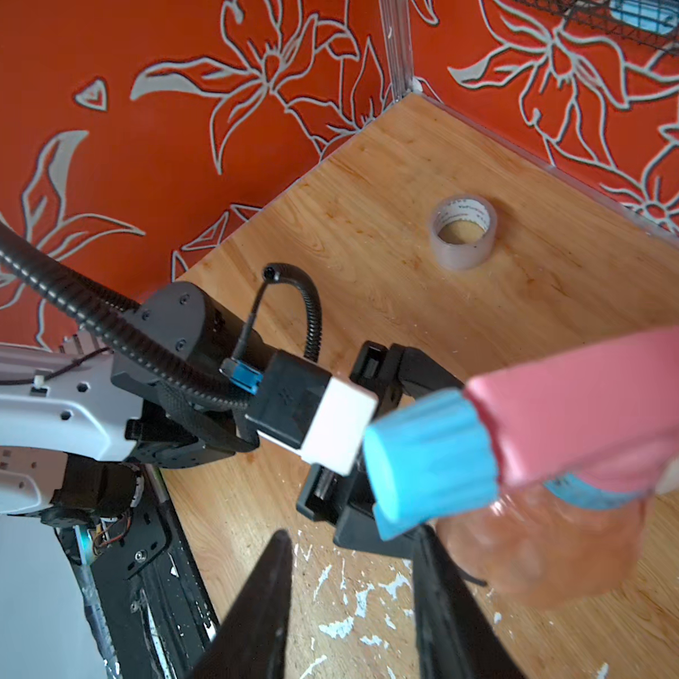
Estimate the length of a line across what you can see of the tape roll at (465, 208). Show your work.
Actual span: about 10.4 cm
Edge pixels: (457, 195), (469, 267)
Span in pixels = sqrt((469 - 457)^2 + (267 - 195)^2) = 73 px
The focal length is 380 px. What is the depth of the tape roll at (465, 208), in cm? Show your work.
Distance = focal length * actual span / span in pixels = 380 * 10.4 / 73 = 54.1 cm
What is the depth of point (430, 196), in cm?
62.3
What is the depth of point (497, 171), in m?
0.612
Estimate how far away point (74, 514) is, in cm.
41.9
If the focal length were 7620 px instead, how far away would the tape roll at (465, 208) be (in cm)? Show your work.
Distance = focal length * actual span / span in pixels = 7620 * 10.4 / 73 = 1085.6 cm
